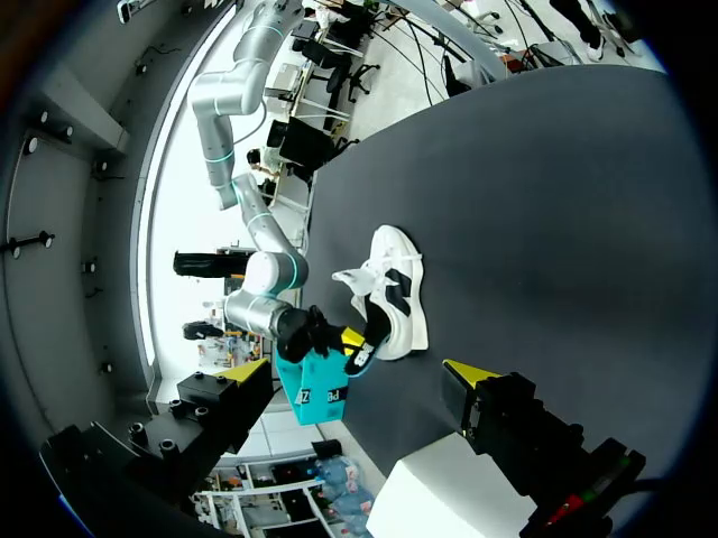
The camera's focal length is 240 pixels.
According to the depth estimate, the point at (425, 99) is 1.47 m from the camera.
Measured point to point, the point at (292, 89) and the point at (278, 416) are 4.93 m apart.
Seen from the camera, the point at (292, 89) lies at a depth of 2.60 m.
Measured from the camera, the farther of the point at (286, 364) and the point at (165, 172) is the point at (165, 172).
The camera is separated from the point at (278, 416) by 3.03 m.
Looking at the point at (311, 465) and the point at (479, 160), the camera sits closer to the point at (479, 160).
